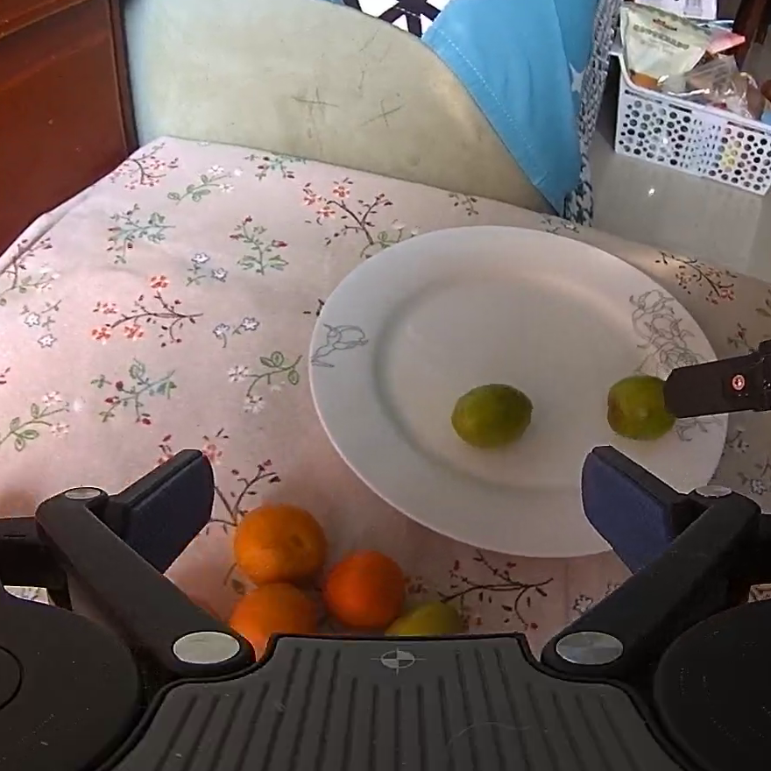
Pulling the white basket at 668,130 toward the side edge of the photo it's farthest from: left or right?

Left

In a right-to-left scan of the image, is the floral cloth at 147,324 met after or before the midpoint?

After

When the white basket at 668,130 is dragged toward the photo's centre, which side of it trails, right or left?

Right

